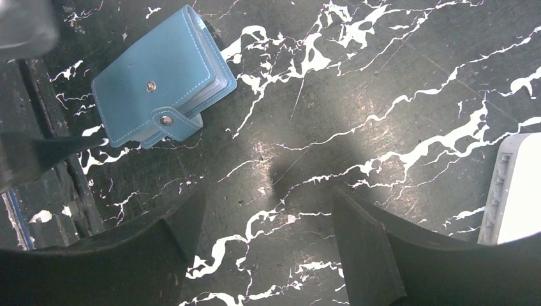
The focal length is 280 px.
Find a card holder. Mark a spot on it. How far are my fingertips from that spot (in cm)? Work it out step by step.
Where the fingertips would meet: at (267, 191), depth ~ 14.9 cm
Card holder: at (170, 76), depth ~ 20.0 cm
Forward = object depth - fingertip depth = 20.0 - 14.9 = 5.1 cm
Right of the fingertips ~ -7.1 cm
Down from the fingertips ~ -7.6 cm
Distance = sqrt(forward**2 + right**2 + down**2) = sqrt(5.1**2 + (-7.1)**2 + (-7.6)**2) = 11.6 cm
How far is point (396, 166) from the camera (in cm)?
19.7
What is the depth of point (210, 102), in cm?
22.0
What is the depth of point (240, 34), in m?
0.222
